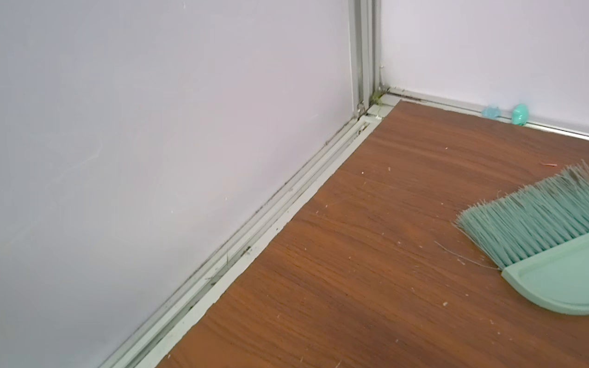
nearer item, pixel (306, 243) vs pixel (25, 179) - Pixel (25, 179).
nearer item, the teal hand brush located at (587, 247) vs pixel (358, 33) - The teal hand brush located at (587, 247).
nearer item, pixel (216, 174) vs pixel (552, 246) - Pixel (552, 246).
pixel (166, 123) camera range - 0.278 meters.
pixel (565, 286) range from camera - 0.213 meters.
est. distance pixel (166, 123) to the teal hand brush located at (587, 247) - 0.355 meters.
